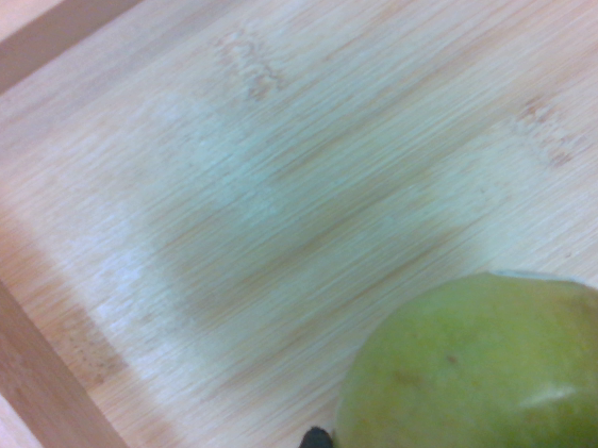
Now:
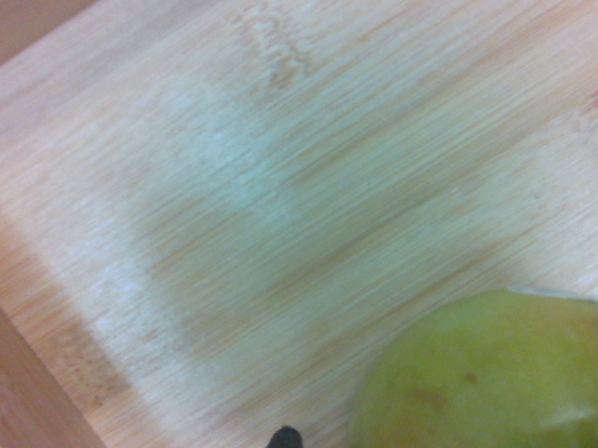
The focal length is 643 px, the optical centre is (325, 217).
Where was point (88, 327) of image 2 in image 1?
[91, 312]
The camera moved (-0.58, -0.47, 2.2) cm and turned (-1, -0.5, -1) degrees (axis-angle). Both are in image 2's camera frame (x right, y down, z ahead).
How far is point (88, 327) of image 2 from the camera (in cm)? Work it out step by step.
Match in image 1: (91, 312)
Lens distortion: small
Without the rotation = (91, 312) rotated by (1, 0.5, 1) degrees = (96, 296)
Shift in y = 296 - 327 = -31 px
Pixels from centre = 296 - 217 = 79 px
Depth = (focal length * move down - pixels from centre * move ahead) / shift = (643 * (-0.47) - 79 * 2.2) / (-31) = (-302.21 - 173.8) / (-31) = -476.01 / (-31) = 15.4 cm
